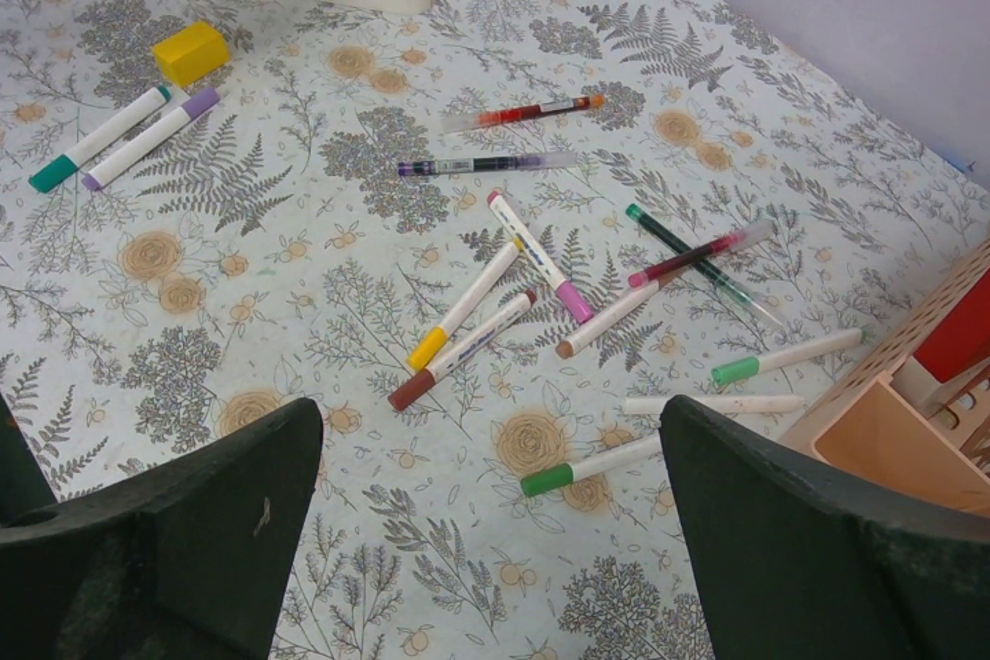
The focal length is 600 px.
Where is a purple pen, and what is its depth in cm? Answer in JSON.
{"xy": [125, 157], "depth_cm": 43.3}
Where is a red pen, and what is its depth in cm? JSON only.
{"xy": [461, 123], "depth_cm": 49.0}
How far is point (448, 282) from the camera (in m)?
0.421
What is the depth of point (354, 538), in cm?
33.8
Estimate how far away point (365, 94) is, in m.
0.497
